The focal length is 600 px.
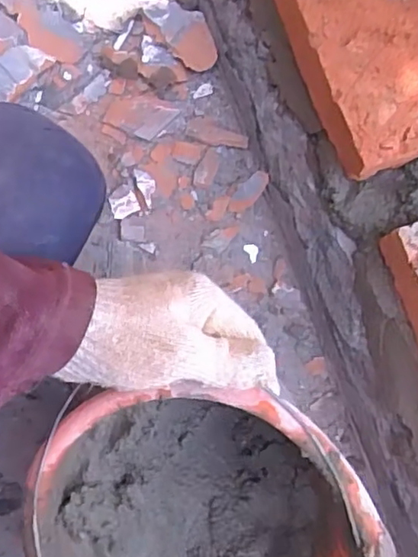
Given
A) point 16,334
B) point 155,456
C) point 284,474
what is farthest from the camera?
point 284,474

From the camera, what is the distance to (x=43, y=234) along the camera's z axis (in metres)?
0.353

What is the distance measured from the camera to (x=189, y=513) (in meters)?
0.485

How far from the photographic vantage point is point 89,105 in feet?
1.951

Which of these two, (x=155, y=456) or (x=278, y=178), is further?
(x=278, y=178)

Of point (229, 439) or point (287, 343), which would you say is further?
point (287, 343)

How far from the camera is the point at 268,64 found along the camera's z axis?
1.722ft

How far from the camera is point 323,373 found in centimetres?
59.1

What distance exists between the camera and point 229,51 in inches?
22.33

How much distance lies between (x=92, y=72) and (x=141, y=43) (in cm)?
5.7

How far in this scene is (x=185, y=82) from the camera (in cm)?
60.7

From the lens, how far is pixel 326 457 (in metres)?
0.362

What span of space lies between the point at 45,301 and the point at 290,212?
1.011ft

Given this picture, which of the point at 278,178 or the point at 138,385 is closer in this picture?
the point at 138,385

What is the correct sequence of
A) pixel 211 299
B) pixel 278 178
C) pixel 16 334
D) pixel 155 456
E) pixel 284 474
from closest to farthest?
pixel 16 334, pixel 211 299, pixel 155 456, pixel 284 474, pixel 278 178

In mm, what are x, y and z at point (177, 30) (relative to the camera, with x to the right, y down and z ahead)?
(-32, -250, 596)

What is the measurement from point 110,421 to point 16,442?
0.619 ft

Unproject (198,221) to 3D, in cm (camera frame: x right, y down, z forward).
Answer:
(-1.1, -5.7, 59.5)

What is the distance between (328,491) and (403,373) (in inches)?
4.19

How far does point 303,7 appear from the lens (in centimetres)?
44.8

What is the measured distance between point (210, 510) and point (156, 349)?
23.0cm

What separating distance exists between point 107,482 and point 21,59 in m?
0.407

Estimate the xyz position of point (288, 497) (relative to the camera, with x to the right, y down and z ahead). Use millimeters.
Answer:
(60, 170, 486)
